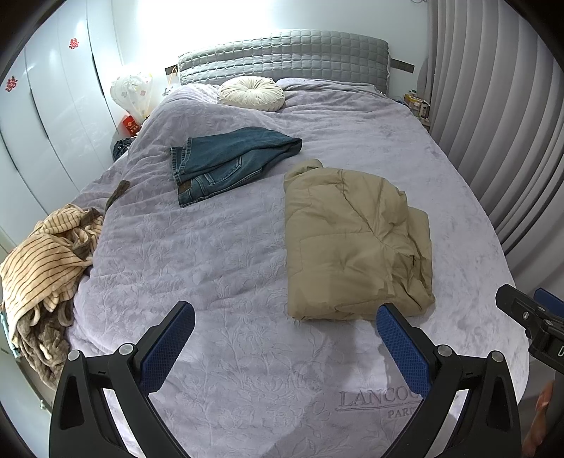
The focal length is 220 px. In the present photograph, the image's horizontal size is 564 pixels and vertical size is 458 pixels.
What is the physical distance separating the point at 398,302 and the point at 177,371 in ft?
1.348

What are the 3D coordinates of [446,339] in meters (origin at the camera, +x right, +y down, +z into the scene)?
(0.348, 0.213, 0.325)

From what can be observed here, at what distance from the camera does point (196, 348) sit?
0.348 metres

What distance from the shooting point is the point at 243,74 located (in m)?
1.226

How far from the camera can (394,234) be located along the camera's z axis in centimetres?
37.0

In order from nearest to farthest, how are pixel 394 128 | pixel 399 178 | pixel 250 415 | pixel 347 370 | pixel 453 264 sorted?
pixel 250 415, pixel 347 370, pixel 453 264, pixel 399 178, pixel 394 128

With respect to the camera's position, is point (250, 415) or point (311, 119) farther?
point (311, 119)

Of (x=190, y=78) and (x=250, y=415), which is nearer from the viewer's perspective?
(x=250, y=415)

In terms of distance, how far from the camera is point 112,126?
137.0 cm

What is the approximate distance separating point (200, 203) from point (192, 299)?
290 mm

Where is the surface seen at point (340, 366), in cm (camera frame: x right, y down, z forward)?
(10.1, 22.3, 32.1)

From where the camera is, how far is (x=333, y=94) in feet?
3.385

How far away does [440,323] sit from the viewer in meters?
0.351

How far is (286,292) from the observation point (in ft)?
1.384

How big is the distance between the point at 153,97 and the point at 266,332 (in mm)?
2211

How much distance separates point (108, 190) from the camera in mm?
653

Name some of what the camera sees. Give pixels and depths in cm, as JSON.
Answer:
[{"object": "lilac bedspread", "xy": [229, 268], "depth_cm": 46.5}, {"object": "round cushion", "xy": [251, 92], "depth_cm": 93.0}]

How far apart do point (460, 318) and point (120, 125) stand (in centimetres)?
261.2
